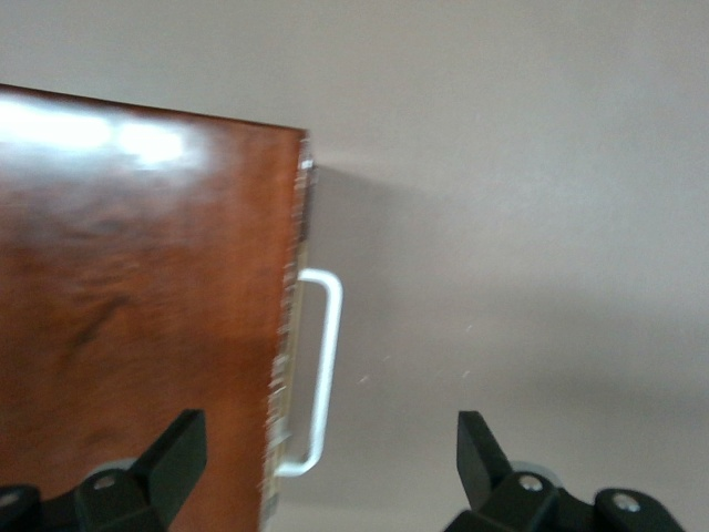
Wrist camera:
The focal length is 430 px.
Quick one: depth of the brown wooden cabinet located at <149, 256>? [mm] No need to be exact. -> ~259 millimetres
